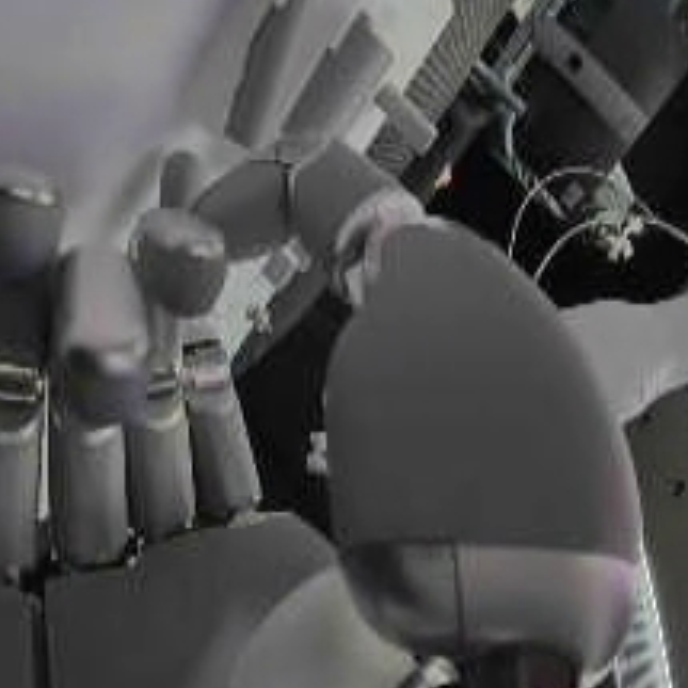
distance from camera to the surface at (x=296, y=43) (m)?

That's 0.110 m.

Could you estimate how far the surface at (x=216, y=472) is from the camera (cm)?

It's roughly 11.1 cm from the lens.

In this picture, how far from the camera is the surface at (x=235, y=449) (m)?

0.116 m, roughly.

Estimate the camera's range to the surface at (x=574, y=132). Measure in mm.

Its depth is about 1008 mm.

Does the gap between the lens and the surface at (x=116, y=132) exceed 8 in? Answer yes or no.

no

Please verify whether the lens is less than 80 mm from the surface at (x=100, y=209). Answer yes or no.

no

